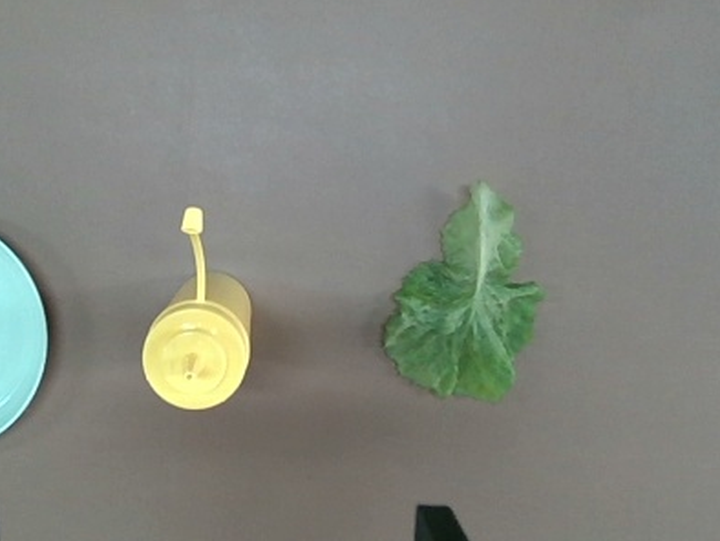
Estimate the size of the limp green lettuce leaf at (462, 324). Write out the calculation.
True size: about 13.9 cm
Edges: (424, 386), (517, 237)
Apparent size = sqrt((517 - 424)^2 + (386 - 237)^2) = 176 px
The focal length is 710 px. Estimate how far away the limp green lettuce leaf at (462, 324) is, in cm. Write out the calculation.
Depth = focal length * true size / apparent size = 710 * 13.9 / 176 = 56.1 cm
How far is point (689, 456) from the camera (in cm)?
57.8
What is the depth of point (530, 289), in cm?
55.9
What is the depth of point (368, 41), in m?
0.549
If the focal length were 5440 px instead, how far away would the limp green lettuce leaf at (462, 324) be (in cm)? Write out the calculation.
Depth = focal length * true size / apparent size = 5440 * 13.9 / 176 = 429.6 cm
